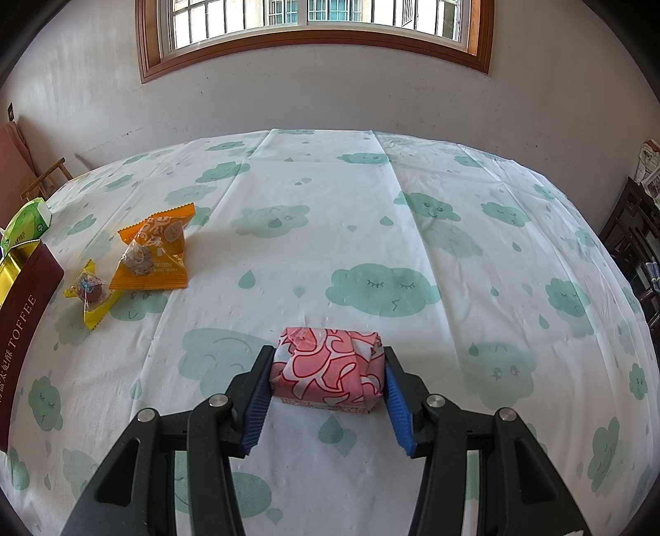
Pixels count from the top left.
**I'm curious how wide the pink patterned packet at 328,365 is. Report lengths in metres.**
0.047 metres, roughly.

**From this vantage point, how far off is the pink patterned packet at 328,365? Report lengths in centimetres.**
I'd say 9.8 centimetres.

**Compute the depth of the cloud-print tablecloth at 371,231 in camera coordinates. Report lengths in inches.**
That's 7.6 inches.

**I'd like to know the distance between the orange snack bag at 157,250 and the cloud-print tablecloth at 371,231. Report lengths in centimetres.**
Around 16.2 centimetres.

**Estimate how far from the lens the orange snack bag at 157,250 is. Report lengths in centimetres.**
The depth is 15.0 centimetres.

